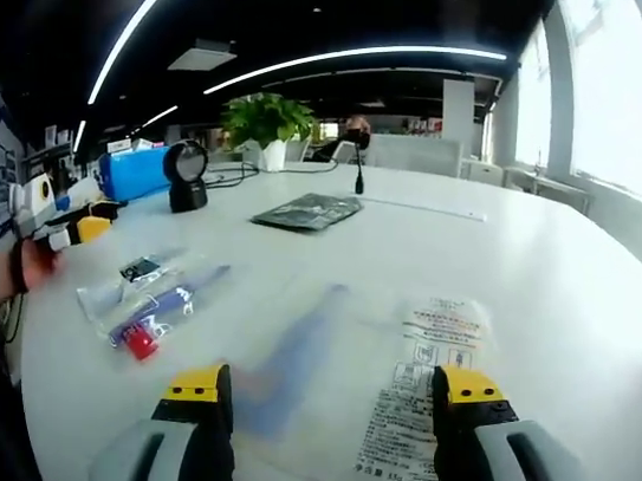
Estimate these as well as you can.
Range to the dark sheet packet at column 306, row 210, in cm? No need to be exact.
38 centimeters
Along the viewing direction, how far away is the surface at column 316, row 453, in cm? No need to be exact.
8 centimeters
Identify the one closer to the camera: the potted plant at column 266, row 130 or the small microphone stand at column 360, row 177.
The small microphone stand
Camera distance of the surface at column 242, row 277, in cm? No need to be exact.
22 centimeters
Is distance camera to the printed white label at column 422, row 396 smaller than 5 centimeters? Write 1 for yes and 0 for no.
0
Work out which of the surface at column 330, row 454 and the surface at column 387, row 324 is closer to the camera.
The surface at column 330, row 454
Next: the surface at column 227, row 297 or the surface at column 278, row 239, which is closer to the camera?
The surface at column 227, row 297
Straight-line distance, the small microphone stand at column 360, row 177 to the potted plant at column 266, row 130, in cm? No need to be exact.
51 centimeters
